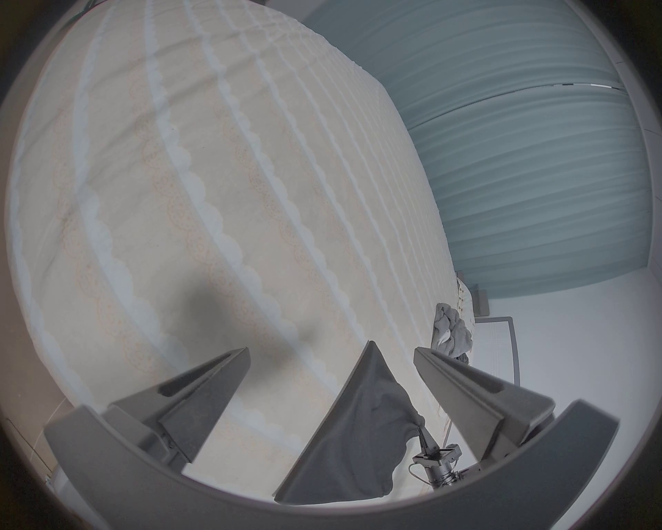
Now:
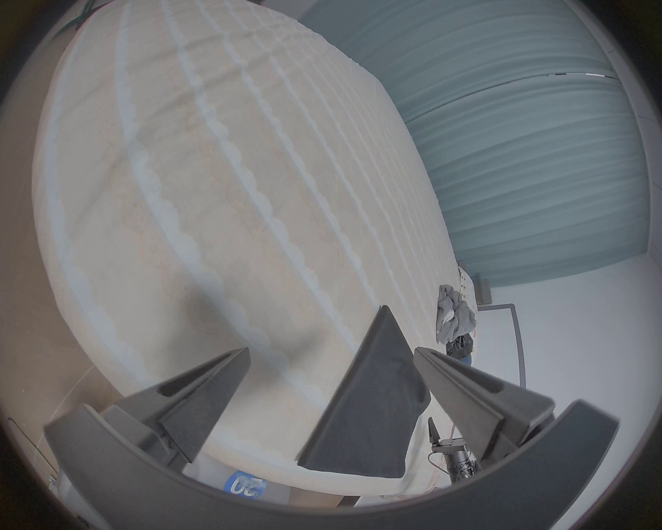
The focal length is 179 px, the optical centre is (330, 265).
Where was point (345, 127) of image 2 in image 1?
[341, 139]
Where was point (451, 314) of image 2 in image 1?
[447, 334]
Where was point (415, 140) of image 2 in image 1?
[417, 148]
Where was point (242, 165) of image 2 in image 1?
[207, 201]
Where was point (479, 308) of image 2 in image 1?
[476, 321]
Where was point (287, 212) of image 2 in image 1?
[261, 255]
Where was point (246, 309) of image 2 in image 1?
hidden
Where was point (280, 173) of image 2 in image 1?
[254, 207]
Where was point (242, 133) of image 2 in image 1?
[209, 159]
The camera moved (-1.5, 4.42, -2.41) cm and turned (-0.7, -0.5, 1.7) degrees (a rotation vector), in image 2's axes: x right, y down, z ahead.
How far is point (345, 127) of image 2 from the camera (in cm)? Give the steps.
Same point in image 1: (341, 139)
Lens distortion: too large to triangulate
Depth ~ 29.6 cm
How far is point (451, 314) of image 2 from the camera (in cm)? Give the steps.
Same point in image 1: (447, 334)
Lens distortion: too large to triangulate
Depth ~ 52.8 cm
